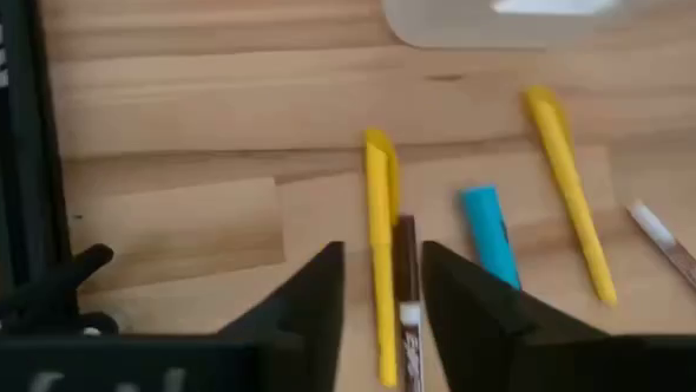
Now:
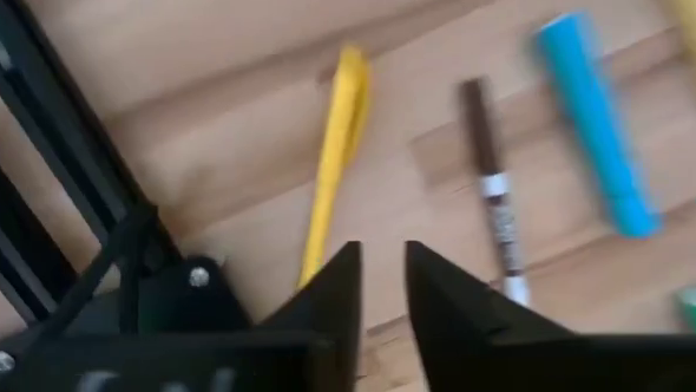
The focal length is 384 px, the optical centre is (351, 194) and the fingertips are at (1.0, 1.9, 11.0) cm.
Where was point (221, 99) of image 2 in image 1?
[180, 174]
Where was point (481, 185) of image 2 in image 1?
[398, 309]
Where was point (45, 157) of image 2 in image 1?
out of view
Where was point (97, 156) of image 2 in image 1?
[42, 200]
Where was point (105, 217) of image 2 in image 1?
[18, 265]
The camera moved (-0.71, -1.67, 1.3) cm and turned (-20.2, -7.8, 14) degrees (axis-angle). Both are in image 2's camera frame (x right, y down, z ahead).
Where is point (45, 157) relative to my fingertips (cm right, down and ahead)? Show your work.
Match in image 1: out of view, so can't triangulate
Depth by eye ≈ 16.6 cm
Right of the camera ≈ -13.4 cm
Down from the camera ≈ -1.6 cm
Offset = (right, down, depth) − fingertips = (-13.4, -1.6, 16.6) − (1.0, 1.9, 11.0) = (-14.4, -3.5, 5.6) cm
Between the fingers? no
